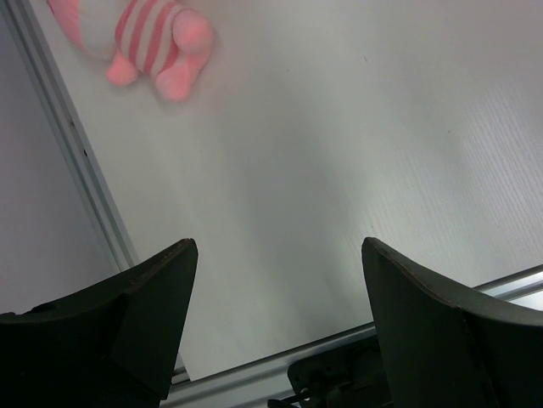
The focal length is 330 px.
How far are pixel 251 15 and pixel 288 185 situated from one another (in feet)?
0.652

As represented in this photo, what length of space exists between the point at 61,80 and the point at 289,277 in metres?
0.392

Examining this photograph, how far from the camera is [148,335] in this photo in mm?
96

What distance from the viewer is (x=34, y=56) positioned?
0.451 m

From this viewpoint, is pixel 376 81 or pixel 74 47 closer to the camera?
pixel 376 81

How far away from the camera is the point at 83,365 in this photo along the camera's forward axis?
0.215 ft

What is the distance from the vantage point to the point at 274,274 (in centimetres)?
39.4

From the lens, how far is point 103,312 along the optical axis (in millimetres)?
73

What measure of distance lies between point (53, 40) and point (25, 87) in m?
0.084

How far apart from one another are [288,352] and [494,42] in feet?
1.333

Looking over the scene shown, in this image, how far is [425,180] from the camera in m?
0.355

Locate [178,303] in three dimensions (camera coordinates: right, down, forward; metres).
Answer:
(-0.036, 0.037, 0.123)

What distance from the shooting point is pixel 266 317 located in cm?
39.9

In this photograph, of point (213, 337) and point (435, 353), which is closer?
point (435, 353)

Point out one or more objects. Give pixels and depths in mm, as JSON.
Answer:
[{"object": "pink toy", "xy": [145, 35], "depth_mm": 327}]

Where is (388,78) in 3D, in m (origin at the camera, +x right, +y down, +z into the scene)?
(0.121, -0.135, 0.355)

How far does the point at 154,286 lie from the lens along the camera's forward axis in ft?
0.331

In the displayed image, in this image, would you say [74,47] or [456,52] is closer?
[456,52]
